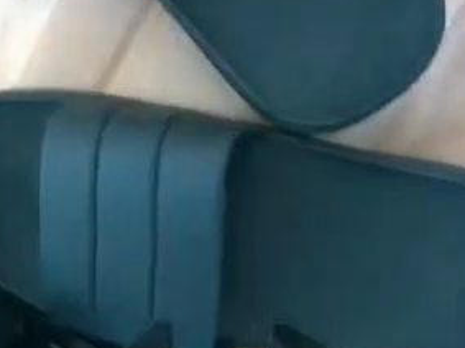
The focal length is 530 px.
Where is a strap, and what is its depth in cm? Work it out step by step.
Pixel: (133, 160)
Opposite edges: (41, 224), (223, 240)
Apparent size = √((223 - 41)² + (240 - 224)²) = 183 px
Physical size ≈ 6.3 cm
Depth = focal length × physical size / apparent size = 530 × 6.3 / 183 = 18.2 cm
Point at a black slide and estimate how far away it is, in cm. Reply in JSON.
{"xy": [148, 214], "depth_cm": 17.5}
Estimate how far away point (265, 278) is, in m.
0.218
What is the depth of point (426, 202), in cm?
20.7
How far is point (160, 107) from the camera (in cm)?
21.1
